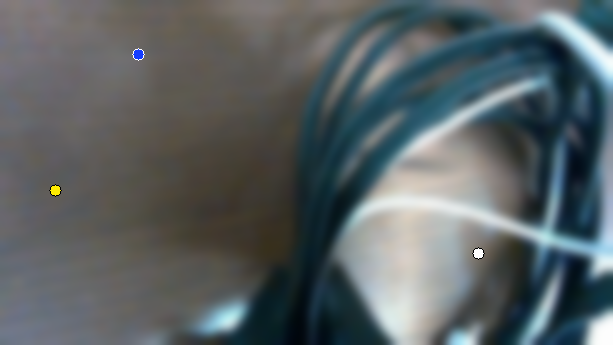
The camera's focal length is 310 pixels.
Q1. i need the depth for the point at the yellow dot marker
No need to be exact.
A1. Close to 3 in.

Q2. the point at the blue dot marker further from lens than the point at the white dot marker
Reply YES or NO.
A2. NO

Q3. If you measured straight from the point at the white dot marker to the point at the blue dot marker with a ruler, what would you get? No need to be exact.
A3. Estimated: 6 in.

